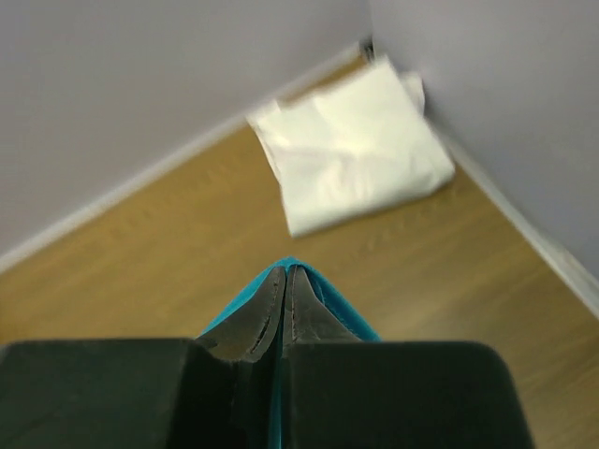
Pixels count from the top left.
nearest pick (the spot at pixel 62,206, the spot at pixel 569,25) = The spot at pixel 569,25.
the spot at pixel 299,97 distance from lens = 62 centimetres.
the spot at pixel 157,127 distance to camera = 56 centimetres.
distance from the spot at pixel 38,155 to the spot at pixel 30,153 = 1 centimetre.
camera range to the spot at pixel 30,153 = 50 centimetres.
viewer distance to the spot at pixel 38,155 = 51 centimetres.
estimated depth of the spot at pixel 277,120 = 57 centimetres.
